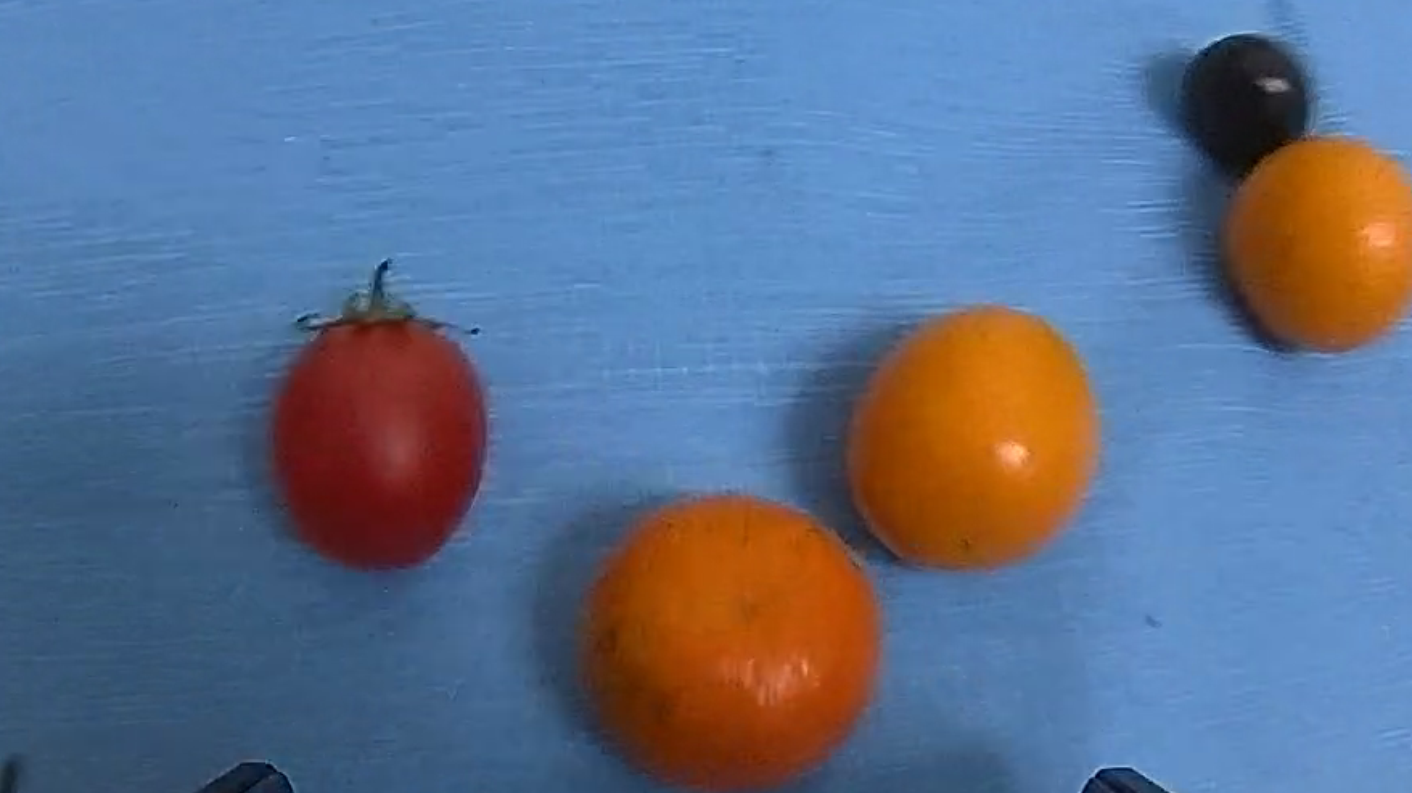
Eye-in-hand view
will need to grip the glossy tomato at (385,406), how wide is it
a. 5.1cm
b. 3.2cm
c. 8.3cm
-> b.
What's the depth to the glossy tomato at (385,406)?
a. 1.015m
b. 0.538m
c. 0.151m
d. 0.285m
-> c.
